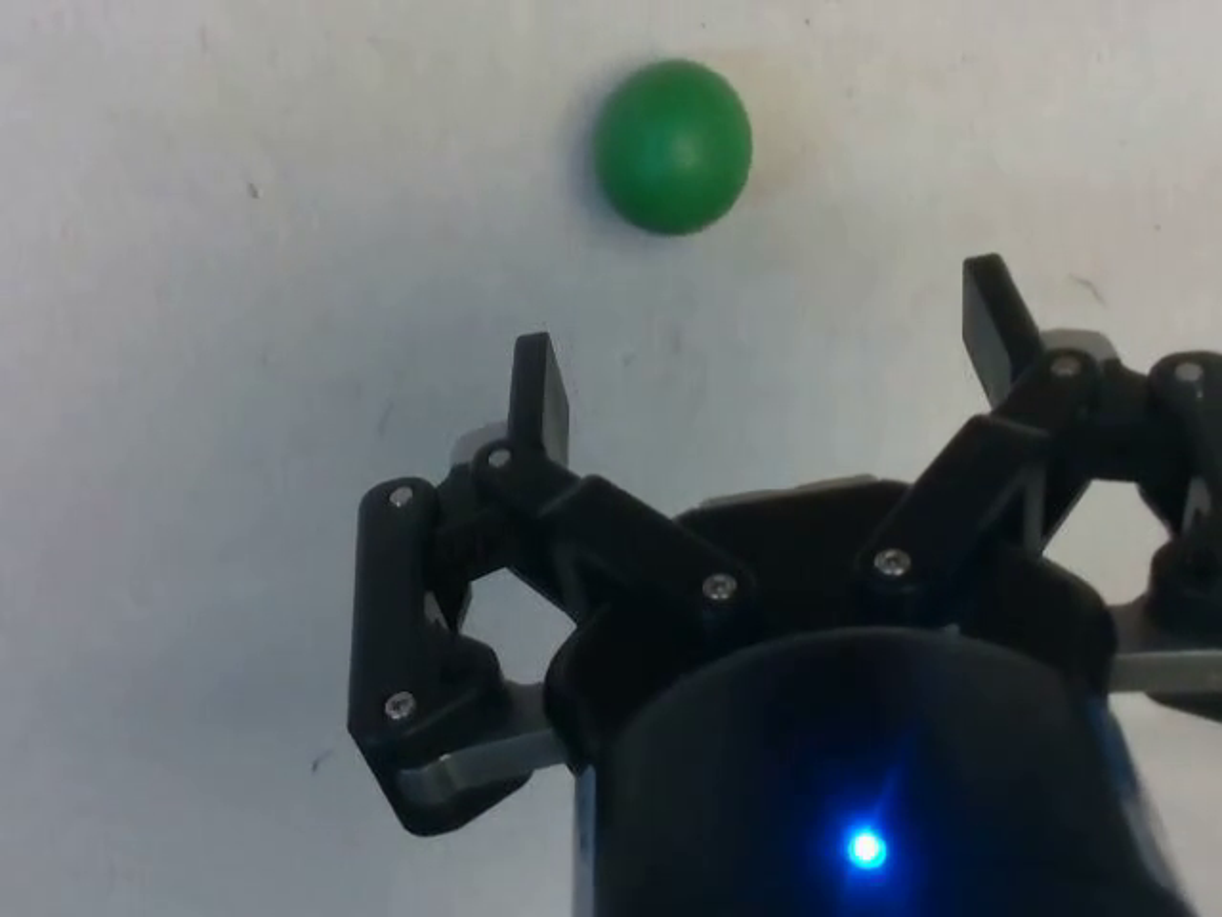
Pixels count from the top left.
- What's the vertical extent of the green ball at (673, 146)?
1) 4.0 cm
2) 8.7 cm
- 1
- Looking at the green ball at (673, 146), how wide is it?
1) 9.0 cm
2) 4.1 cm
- 2
